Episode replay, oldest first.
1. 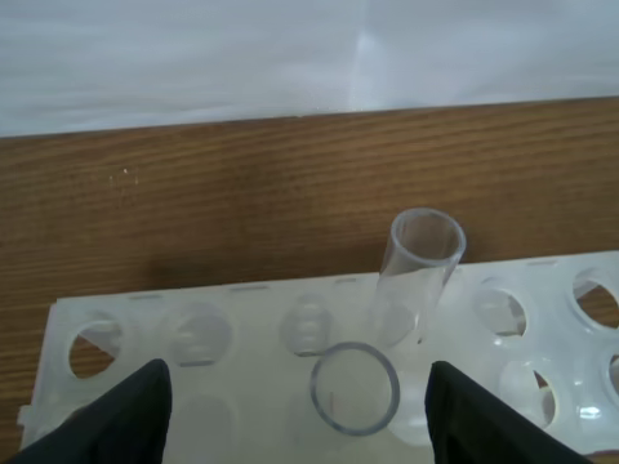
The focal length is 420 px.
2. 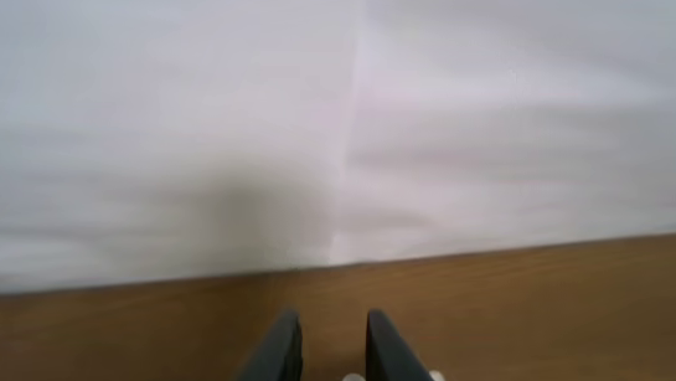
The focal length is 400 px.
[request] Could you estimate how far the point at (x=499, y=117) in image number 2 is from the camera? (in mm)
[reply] The point at (x=499, y=117) in image number 2 sits about 354 millimetres away.
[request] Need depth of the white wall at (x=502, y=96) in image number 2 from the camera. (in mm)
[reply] The camera is 336 millimetres from the white wall at (x=502, y=96) in image number 2.
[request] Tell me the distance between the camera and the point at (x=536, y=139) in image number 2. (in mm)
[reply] About 382 millimetres from the camera.
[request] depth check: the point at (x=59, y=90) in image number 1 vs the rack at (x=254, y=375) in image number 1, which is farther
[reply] The point at (x=59, y=90) in image number 1 sits farther back.
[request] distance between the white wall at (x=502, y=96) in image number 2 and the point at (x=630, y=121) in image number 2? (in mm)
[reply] Looks like 149 millimetres.
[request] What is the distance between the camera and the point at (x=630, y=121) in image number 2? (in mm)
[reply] Roughly 383 millimetres.
